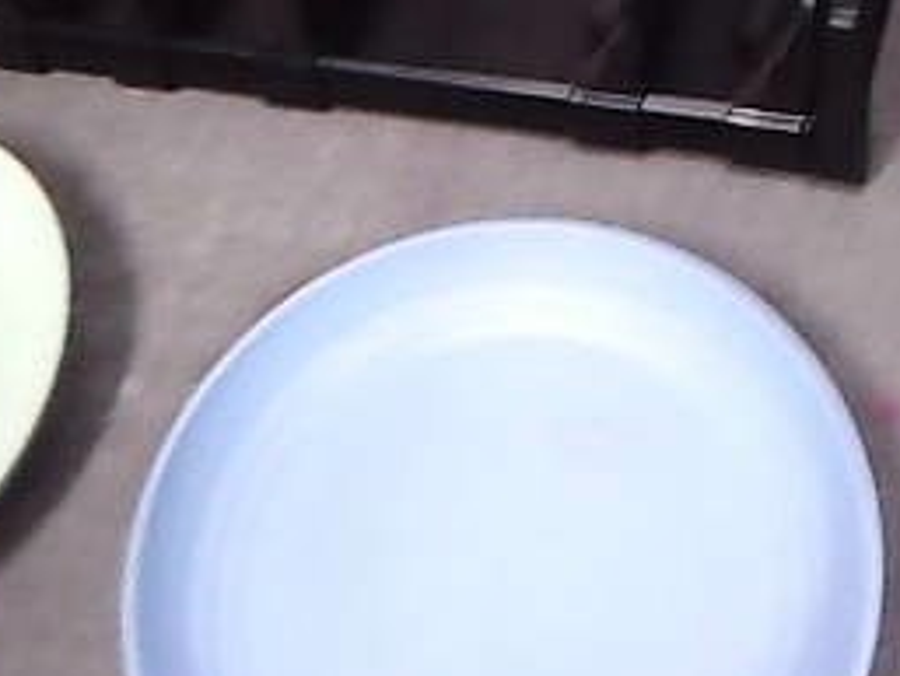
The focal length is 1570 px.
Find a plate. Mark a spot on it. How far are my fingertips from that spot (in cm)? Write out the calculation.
Where the fingertips would meet: at (422, 464), depth ≈ 13.4 cm
Plate: at (502, 583), depth ≈ 42.8 cm
Forward = object depth - fingertip depth = 42.8 - 13.4 = 29.4 cm
Right of the fingertips ≈ 2.1 cm
Down from the fingertips ≈ 8.9 cm
Total distance = √(forward² + right² + down²) = √(29.4² + 2.1² + 8.9²) = 30.8 cm
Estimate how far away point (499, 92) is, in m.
0.504
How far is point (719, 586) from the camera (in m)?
0.414
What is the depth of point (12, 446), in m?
0.472
